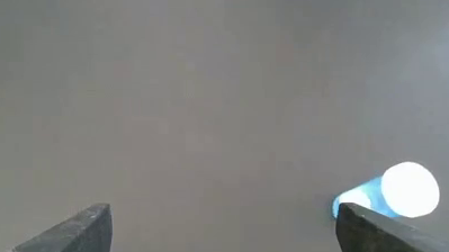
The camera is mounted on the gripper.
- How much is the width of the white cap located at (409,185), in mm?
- Best guess: 28mm.
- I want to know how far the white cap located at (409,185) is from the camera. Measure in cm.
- Estimated at 18.2cm.
